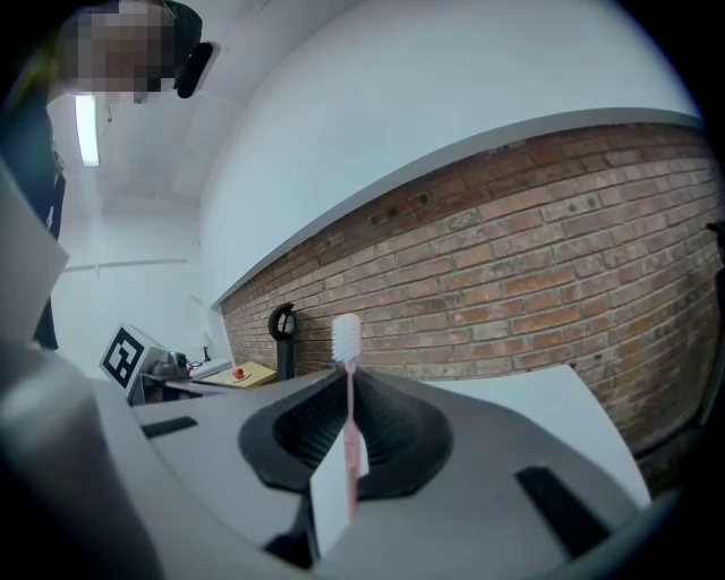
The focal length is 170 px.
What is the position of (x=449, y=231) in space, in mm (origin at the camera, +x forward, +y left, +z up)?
(482, -277, 177)

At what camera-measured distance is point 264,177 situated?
2.479 ft

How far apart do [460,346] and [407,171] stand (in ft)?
1.827

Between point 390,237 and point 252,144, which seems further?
point 252,144

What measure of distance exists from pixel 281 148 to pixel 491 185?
915mm

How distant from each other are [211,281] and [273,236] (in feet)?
4.699

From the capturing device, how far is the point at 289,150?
63.6 cm

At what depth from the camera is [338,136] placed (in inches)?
19.42

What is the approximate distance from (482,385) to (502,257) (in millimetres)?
392

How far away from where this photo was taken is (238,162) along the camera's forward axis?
967 mm

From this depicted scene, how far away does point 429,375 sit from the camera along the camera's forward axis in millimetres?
550

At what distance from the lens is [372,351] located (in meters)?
0.675

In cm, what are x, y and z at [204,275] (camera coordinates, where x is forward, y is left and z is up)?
(170.9, 194.3, 16.1)

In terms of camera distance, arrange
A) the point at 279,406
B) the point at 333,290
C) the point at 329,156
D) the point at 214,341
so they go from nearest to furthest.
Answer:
the point at 279,406, the point at 329,156, the point at 333,290, the point at 214,341

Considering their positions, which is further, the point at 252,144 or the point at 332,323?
the point at 252,144

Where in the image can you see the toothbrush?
(351, 443)

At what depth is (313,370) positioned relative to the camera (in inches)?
35.15

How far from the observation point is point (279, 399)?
0.067m
